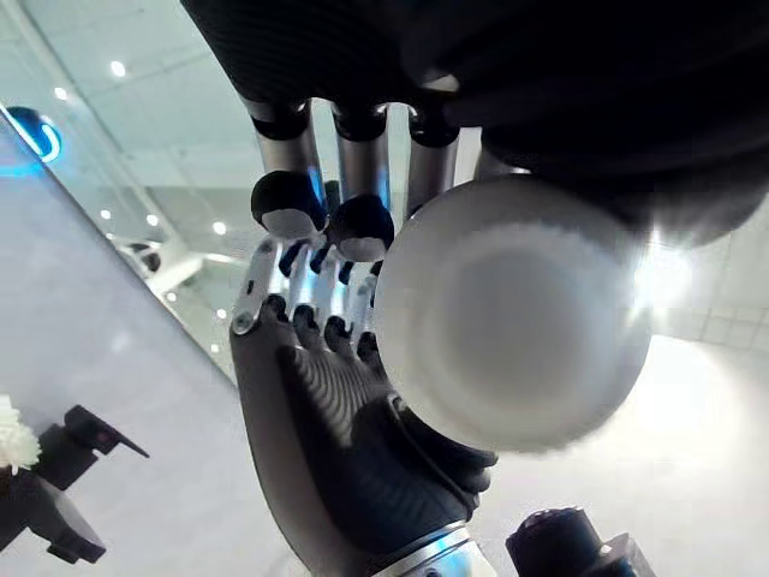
| the white cap grasp width | 0.049 meters |
